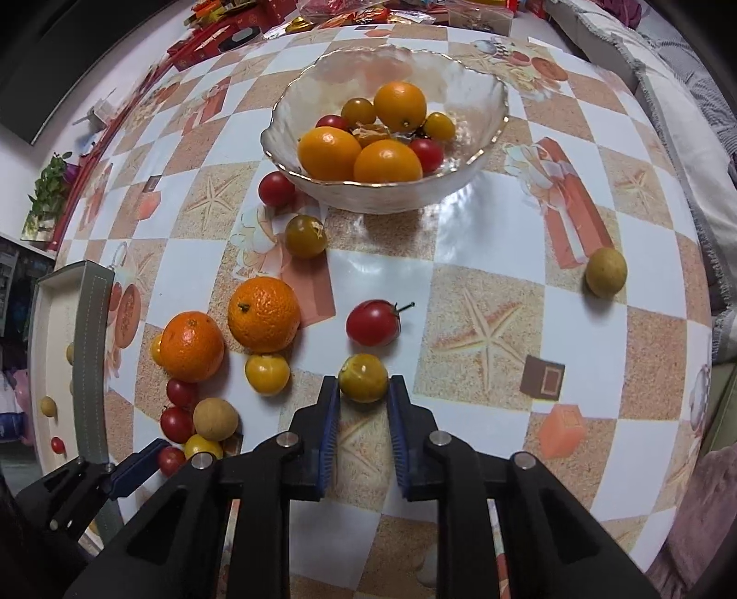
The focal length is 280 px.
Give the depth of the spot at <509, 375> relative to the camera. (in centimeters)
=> It's 12.2 cm away.
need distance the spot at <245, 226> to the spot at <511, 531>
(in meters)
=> I'd say 0.194 m.
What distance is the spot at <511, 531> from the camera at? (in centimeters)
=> 4.6 cm.
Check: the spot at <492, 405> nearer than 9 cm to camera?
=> No
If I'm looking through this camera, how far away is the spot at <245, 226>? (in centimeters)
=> Estimated at 16.4 cm.
